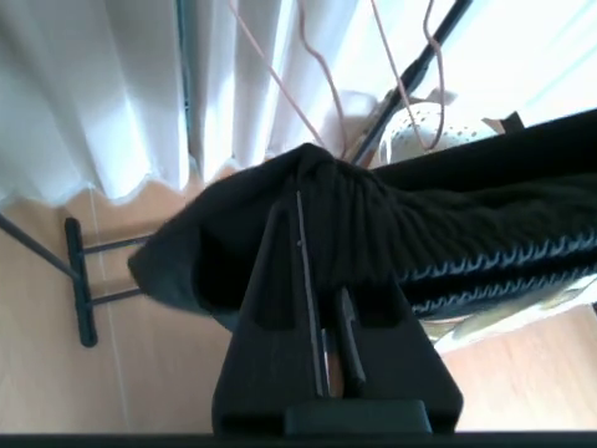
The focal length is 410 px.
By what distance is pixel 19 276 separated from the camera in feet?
3.875

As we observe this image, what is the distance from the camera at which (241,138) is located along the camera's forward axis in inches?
49.34

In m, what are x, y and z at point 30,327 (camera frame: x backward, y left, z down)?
(-1.138, 0.778, 0.302)

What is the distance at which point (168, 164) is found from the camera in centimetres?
122.6

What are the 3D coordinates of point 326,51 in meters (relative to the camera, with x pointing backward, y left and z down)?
(-0.968, -0.066, -0.410)

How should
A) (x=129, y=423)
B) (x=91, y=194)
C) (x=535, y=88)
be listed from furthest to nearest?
(x=535, y=88)
(x=91, y=194)
(x=129, y=423)

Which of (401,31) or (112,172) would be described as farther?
(112,172)

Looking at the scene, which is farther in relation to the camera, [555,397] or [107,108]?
[555,397]

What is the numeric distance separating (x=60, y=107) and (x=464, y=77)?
118.2 centimetres

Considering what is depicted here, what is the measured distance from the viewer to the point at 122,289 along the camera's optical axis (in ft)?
4.013

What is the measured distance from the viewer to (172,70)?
0.840 metres

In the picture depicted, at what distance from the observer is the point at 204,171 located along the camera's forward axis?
129.3 centimetres

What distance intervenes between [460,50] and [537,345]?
3.381ft

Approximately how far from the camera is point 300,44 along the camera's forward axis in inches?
38.46

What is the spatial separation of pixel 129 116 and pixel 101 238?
44.0cm

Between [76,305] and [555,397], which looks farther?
[555,397]

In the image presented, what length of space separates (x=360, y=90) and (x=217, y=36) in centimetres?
54.3

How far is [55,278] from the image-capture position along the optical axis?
47.26 inches

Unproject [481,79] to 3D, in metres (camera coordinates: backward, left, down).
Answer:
(-1.373, -0.610, -0.484)

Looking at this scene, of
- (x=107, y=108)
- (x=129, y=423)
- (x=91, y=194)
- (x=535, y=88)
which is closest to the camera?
(x=107, y=108)

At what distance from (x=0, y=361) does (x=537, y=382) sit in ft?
5.494

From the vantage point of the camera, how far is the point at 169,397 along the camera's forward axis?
1.152 meters

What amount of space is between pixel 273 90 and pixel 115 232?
26.95 inches
